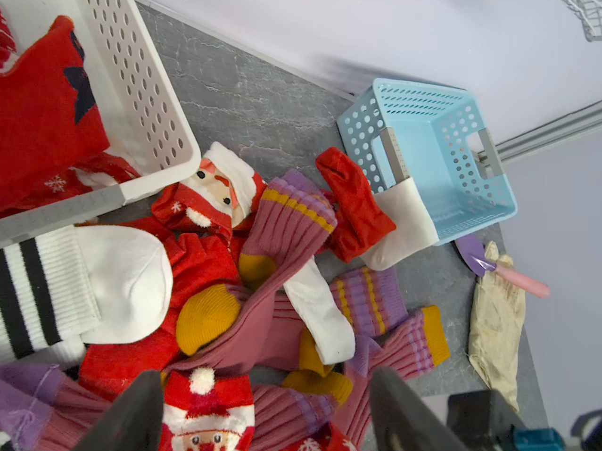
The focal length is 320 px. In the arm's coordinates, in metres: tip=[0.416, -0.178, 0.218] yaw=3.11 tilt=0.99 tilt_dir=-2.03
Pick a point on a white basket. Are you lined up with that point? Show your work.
White basket: pixel (146, 76)
Spot straight below the gripper: (135, 366)
Offset right in the image: about -0.028 m (as if seen from straight overhead; perspective puts the point's pixel right of the landing spot)
Offset up in the image: about 0.201 m
Image right, in the arm's axes = (cos(yaw), sin(yaw)) = (cos(3.11), sin(3.11)) = (-1.000, 0.032)
Image up, in the arm's axes = (-sin(yaw), cos(yaw)) = (-0.032, -1.000)
Move = offset right * image right + offset up * image up = -0.028 * (-1.000, 0.032) + 0.201 * (-0.032, -1.000) = (0.022, -0.202) m
Target = tip + move = (0.416, -0.178) + (0.022, -0.202) = (0.438, -0.380) m
Distance to move = sqrt(0.022^2 + (-0.202)^2) = 0.203 m
Lined up (within 0.02 m)? 0.203 >= 0.02, so no
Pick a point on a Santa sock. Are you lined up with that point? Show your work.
Santa sock: pixel (204, 423)
Spot straight below the gripper: (135, 366)
Offset right in the image: about 0.055 m
Offset up in the image: about -0.037 m
Image right, in the arm's axes = (cos(yaw), sin(yaw)) = (cos(3.11), sin(3.11)) = (-1.000, 0.032)
Image up, in the arm's axes = (-sin(yaw), cos(yaw)) = (-0.032, -1.000)
Move = offset right * image right + offset up * image up = 0.055 * (-1.000, 0.032) + (-0.037) * (-0.032, -1.000) = (-0.054, 0.039) m
Target = tip + move = (0.416, -0.178) + (-0.054, 0.039) = (0.362, -0.139) m
Distance to move = sqrt((-0.054)^2 + 0.039^2) = 0.067 m
Lined up (within 0.02 m)? 0.067 >= 0.02, so no
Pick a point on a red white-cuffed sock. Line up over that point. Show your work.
Red white-cuffed sock: pixel (358, 209)
Spot straight below the gripper: (135, 366)
Offset right in the image: about 0.211 m
Offset up in the image: about 0.146 m
Image right, in the arm's axes = (cos(yaw), sin(yaw)) = (cos(3.11), sin(3.11)) = (-1.000, 0.032)
Image up, in the arm's axes = (-sin(yaw), cos(yaw)) = (-0.032, -1.000)
Move = offset right * image right + offset up * image up = 0.211 * (-1.000, 0.032) + 0.146 * (-0.032, -1.000) = (-0.216, -0.139) m
Target = tip + move = (0.416, -0.178) + (-0.216, -0.139) = (0.200, -0.317) m
Distance to move = sqrt((-0.216)^2 + (-0.139)^2) = 0.257 m
Lined up already (within 0.02 m)? 0.257 >= 0.02, so no
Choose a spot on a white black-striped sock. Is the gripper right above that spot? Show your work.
White black-striped sock: pixel (23, 292)
Spot straight below the gripper: (135, 366)
Offset right in the image: about -0.075 m
Offset up in the image: about 0.044 m
Image right, in the arm's axes = (cos(yaw), sin(yaw)) = (cos(3.11), sin(3.11)) = (-1.000, 0.032)
Image up, in the arm's axes = (-sin(yaw), cos(yaw)) = (-0.032, -1.000)
Move = offset right * image right + offset up * image up = -0.075 * (-1.000, 0.032) + 0.044 * (-0.032, -1.000) = (0.074, -0.046) m
Target = tip + move = (0.416, -0.178) + (0.074, -0.046) = (0.490, -0.224) m
Distance to move = sqrt(0.074^2 + (-0.046)^2) = 0.087 m
Lined up (within 0.02 m)? 0.087 >= 0.02, so no
